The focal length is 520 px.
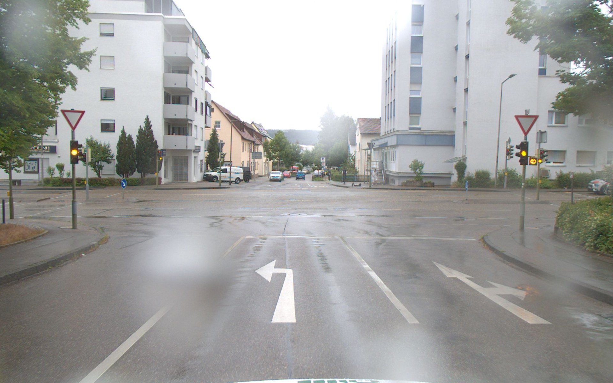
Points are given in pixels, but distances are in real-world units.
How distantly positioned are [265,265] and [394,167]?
44378 mm

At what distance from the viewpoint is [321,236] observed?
622 inches

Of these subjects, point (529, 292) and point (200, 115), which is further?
point (200, 115)

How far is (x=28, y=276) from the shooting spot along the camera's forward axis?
888 centimetres

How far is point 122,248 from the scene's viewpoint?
43.6ft

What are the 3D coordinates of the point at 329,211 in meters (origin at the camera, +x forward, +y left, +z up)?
(26.29, -0.93, -1.14)

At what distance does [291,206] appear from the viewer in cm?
2873

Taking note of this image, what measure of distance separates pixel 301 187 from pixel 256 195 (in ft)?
28.3

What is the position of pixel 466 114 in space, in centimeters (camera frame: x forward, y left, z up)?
(4592, -1379, 628)

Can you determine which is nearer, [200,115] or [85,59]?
[85,59]

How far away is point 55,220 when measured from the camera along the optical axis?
1861 centimetres

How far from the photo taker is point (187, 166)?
5231 cm

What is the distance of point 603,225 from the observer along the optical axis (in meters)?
11.5

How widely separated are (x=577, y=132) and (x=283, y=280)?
144ft

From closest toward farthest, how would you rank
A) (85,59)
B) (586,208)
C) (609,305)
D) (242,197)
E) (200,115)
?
(609,305), (586,208), (85,59), (242,197), (200,115)

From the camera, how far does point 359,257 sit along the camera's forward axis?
1098 centimetres

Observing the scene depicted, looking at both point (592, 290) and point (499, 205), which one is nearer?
point (592, 290)

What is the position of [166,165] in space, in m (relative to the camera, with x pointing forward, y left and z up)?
(51.55, 14.51, 2.15)

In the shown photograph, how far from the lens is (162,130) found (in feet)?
156

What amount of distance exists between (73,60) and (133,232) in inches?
234

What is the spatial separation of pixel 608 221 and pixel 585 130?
38074 mm

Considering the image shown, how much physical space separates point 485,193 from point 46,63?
98.5ft

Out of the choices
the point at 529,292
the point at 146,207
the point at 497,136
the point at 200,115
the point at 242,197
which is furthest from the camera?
the point at 200,115
